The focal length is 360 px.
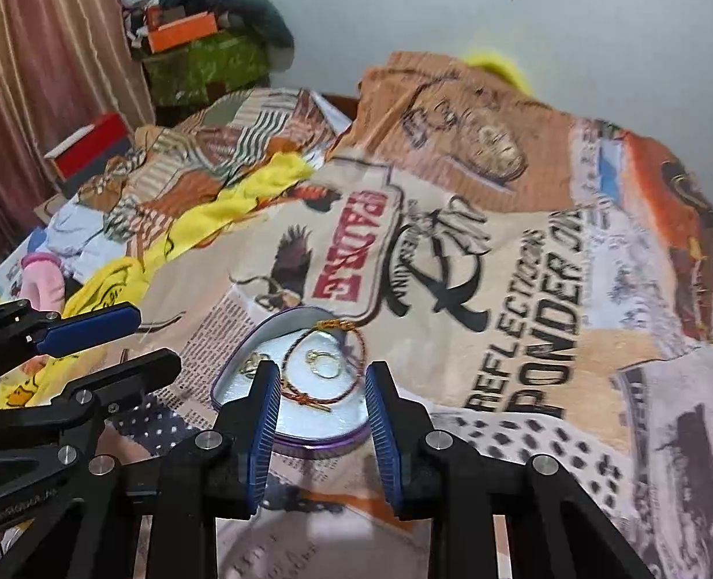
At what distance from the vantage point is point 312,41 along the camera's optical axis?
1.32 meters

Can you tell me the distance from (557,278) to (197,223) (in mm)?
426

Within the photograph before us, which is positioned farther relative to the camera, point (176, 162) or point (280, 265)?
point (176, 162)

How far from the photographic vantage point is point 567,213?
1.201 ft

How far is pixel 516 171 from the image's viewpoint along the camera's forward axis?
0.51 metres

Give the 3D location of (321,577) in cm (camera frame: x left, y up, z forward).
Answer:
(1.2, -13.9, 13.0)

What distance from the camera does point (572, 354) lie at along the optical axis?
0.773 ft

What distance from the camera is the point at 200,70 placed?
1151 millimetres

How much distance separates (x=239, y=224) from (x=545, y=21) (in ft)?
4.22

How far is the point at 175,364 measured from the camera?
139mm

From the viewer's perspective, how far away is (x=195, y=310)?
0.27m

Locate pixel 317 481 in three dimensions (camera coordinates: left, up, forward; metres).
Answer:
(0.022, -0.118, 0.197)

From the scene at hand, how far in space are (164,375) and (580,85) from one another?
4.804 feet

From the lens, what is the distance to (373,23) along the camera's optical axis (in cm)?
115.6

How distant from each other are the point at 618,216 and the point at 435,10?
1.15 meters

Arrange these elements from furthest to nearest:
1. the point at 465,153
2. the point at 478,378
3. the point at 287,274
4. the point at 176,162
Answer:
the point at 176,162
the point at 465,153
the point at 287,274
the point at 478,378

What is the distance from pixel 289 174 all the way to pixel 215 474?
0.51 meters

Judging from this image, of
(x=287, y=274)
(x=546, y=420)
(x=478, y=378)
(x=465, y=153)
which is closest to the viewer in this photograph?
(x=546, y=420)

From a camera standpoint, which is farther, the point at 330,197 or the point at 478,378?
the point at 330,197

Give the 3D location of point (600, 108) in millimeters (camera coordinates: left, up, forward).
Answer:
(-939, 660, 976)

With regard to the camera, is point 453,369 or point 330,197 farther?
point 330,197

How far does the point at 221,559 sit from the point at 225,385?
11.0cm

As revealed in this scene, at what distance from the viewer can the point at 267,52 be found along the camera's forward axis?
1.43 metres
